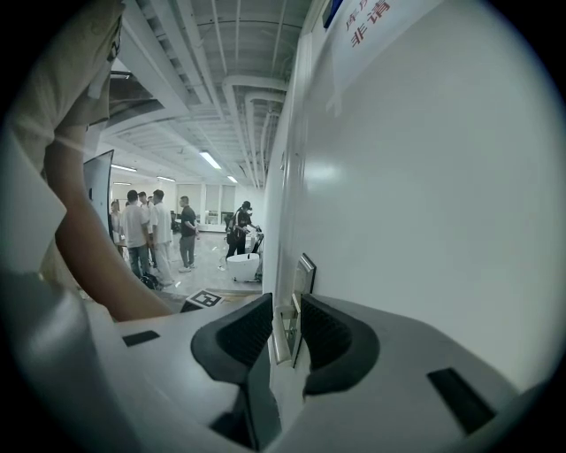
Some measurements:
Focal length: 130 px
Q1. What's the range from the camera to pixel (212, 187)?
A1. From the viewpoint of this photo, pixel (212, 187) is 399.8 centimeters away.

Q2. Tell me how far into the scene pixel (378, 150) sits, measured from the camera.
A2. From where the picture was taken, pixel (378, 150) is about 9.6 centimeters away.

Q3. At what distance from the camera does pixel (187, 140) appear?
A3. In camera coordinates, pixel (187, 140) has a depth of 183.7 centimeters.

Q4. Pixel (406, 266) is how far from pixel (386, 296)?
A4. distance from pixel (386, 296) to pixel (406, 266) is roughly 3.1 centimeters

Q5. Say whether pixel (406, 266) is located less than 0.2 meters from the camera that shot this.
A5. Yes

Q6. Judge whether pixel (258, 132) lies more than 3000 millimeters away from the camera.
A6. No

